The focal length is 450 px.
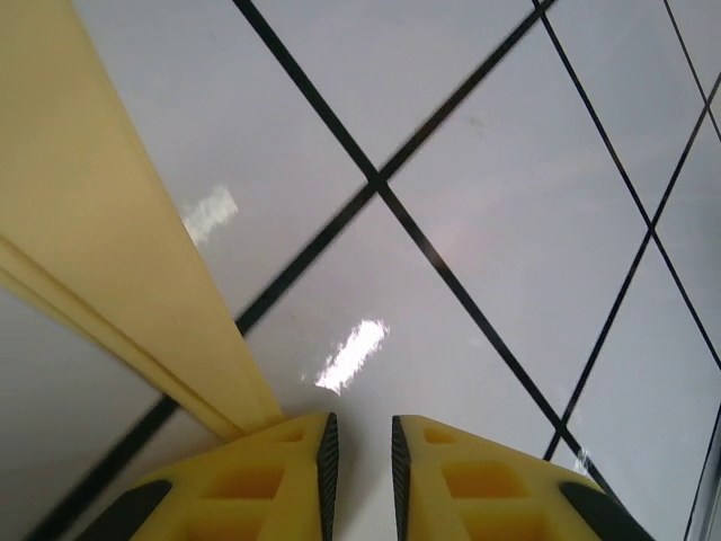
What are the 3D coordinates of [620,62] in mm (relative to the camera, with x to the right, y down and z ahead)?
(108, -87, 182)

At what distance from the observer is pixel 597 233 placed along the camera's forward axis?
164mm

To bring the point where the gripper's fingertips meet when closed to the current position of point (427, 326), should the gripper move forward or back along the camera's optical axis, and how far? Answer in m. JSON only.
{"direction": "forward", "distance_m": 0.022}

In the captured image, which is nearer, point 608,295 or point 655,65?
point 608,295

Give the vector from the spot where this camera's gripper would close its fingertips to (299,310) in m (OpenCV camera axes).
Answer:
(-0.014, -0.026, 0.002)

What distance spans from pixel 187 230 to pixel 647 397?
182mm

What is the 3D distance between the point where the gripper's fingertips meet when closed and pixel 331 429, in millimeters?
9

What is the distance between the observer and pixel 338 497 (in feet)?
0.322

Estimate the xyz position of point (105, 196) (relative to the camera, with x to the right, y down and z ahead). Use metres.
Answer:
(-0.044, -0.013, 0.077)

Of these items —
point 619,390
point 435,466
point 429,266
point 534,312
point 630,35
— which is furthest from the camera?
point 630,35

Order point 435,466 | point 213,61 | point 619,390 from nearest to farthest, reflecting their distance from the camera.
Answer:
point 435,466 → point 213,61 → point 619,390

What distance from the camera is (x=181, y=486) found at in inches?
2.47

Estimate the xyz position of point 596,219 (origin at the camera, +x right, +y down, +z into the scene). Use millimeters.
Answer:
(88, -20, 164)

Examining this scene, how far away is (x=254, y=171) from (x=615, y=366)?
0.148 meters

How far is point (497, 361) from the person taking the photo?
129mm

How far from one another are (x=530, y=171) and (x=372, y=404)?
0.091 m

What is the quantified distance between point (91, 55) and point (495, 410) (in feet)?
0.413

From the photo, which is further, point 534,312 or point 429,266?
point 534,312

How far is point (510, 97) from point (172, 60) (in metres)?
0.102

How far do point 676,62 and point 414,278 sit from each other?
0.653 feet

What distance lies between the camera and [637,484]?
0.167 meters

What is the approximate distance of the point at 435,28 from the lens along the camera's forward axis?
125mm

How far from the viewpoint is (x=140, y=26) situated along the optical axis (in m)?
0.082

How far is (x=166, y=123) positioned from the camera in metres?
0.084

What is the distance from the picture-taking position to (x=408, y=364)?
4.38 inches

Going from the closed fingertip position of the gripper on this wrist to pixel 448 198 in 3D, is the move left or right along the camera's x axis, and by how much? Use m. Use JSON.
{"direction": "right", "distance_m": 0.024}
